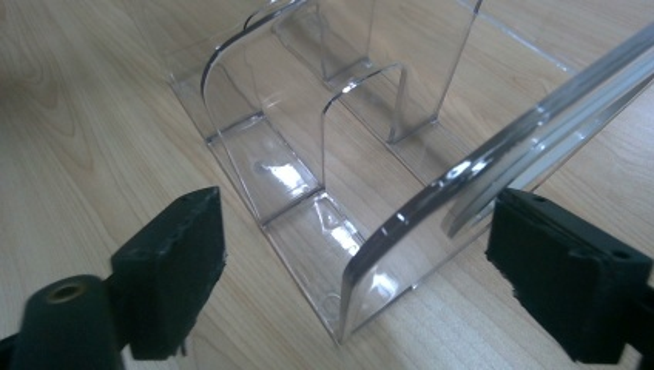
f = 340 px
<question>Work out how far the spot at (94, 158) is from the camera's viewpoint. In centimetres, please.</question>
<answer>23.7 cm</answer>
<question>which of the spot at (619, 145) and the spot at (65, 275) does the camera see from farther away</question>
<answer>the spot at (619, 145)</answer>
<question>Find the distance between the spot at (412, 130) and the camera. In centimetres, please.</question>
<answer>23.8 cm</answer>
<question>Say the depth of the spot at (321, 233). In centimetres, please.</question>
<answer>20.2 cm</answer>
<question>What distance separates the spot at (412, 130) from the spot at (358, 207) (centimetres)?</question>
<answer>7.3 cm</answer>
<question>So how far away from us is the spot at (633, 100) in this picture (centimetres)?</question>
<answer>24.5 cm</answer>
